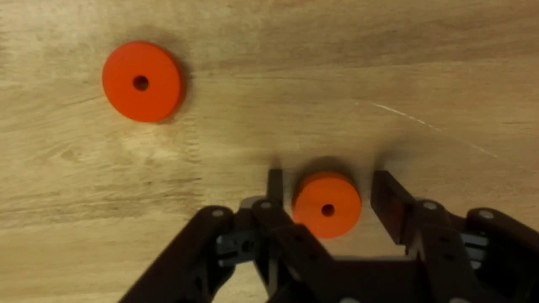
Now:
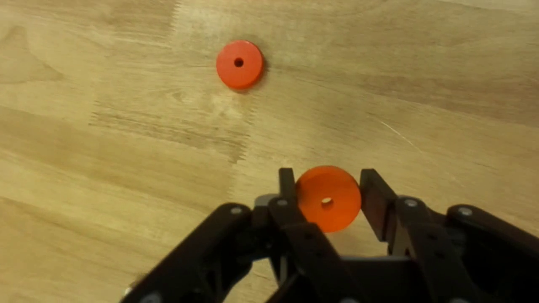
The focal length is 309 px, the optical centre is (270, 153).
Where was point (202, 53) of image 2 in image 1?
[76, 79]
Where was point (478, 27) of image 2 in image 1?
out of view
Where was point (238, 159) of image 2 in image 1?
hidden
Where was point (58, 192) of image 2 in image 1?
out of view
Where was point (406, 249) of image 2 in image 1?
on the gripper
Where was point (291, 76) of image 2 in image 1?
[229, 76]
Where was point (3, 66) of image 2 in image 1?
out of view
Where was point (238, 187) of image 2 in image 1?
hidden
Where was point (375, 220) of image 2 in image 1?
on the gripper
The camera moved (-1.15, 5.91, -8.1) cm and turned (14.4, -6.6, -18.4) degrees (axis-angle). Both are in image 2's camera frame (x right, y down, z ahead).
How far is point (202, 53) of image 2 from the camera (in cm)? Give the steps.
In image 1: (76, 79)
Lens distortion: small
Corrected for the turn = (76, 79) rotated by (-14.4, 6.6, 18.4) degrees = (147, 113)
Parallax in y = 113 - 53 = 60 px
Pixels from centre = 113 - 153 = -40 px
Depth = (focal length * move down - pixels from centre * move ahead) / parallax = (309 * 5.91 - (-40) * (-8.1)) / 60 = (1826.19 - 324) / 60 = 1502.19 / 60 = 25.0 cm
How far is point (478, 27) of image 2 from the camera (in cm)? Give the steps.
In image 1: out of view, so can't triangulate
Estimated depth ~ 22.5 cm
